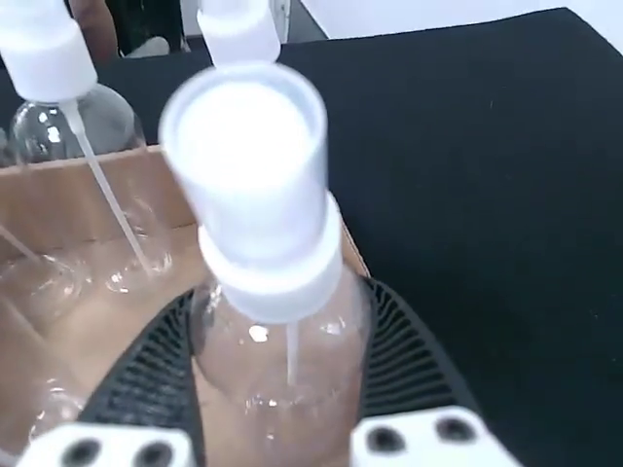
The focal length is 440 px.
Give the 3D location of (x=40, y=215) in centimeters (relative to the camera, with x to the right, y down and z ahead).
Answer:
(-11.8, -0.6, 19.7)

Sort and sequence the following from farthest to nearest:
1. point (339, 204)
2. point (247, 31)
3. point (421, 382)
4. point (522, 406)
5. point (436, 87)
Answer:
point (436, 87), point (339, 204), point (522, 406), point (247, 31), point (421, 382)

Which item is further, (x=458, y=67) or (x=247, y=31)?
(x=458, y=67)

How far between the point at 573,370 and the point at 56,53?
0.238 metres

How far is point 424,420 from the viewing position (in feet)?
0.262

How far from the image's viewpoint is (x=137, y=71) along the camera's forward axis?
0.319m

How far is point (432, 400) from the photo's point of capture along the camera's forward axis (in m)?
0.086

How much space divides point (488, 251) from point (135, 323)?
187mm

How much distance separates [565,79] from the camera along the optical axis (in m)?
0.365

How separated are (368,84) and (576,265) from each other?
0.190 meters

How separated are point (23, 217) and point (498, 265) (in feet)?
0.773

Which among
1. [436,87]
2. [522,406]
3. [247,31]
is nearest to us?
[247,31]

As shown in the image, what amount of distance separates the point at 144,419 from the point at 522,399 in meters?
0.170

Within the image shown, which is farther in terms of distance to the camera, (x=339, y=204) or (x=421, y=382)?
(x=339, y=204)

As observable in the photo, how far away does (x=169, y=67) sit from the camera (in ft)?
1.060

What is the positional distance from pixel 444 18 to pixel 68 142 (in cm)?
56.8

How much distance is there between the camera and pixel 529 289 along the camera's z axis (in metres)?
0.232

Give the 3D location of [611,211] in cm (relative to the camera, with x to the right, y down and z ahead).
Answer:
(18.9, -1.0, 27.3)

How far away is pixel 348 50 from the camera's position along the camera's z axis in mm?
362

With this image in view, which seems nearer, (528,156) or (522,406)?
(522,406)

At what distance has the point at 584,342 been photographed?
21.3cm

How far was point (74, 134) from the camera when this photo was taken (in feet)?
0.479

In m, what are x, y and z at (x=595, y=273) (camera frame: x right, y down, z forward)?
(0.158, 0.025, 0.241)
